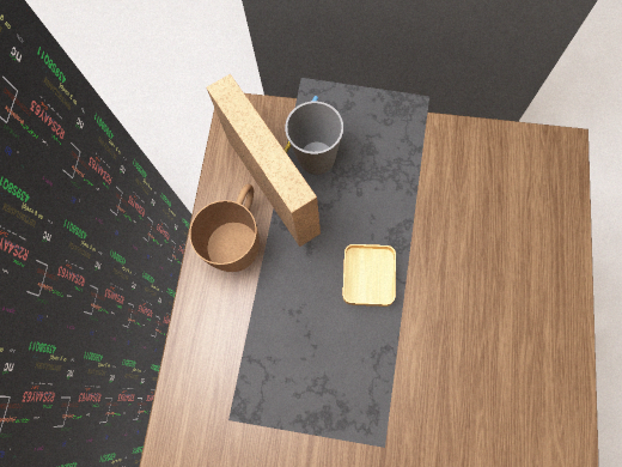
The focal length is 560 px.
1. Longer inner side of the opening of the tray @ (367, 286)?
8.2 centimeters
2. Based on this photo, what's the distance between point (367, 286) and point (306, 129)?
25.2 centimeters
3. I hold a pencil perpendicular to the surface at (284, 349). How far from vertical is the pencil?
0 degrees
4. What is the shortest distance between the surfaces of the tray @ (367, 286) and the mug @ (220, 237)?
12.4 centimeters
